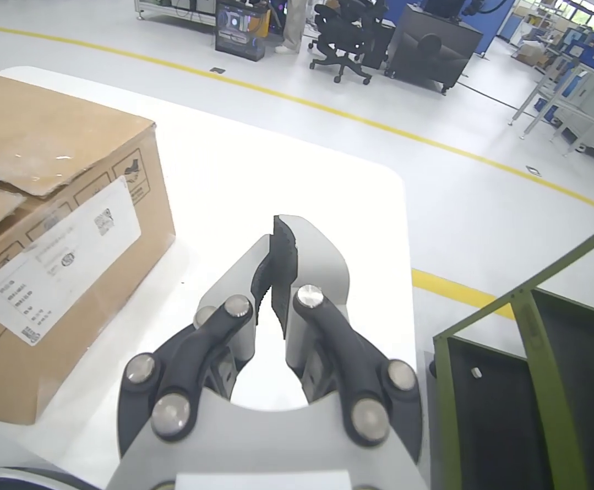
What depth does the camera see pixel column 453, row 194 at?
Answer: 1.79 metres
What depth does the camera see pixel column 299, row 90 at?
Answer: 2.30 metres
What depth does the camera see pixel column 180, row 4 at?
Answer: 2.62 metres
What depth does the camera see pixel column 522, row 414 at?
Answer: 0.80 metres
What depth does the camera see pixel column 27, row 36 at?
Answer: 2.00 metres
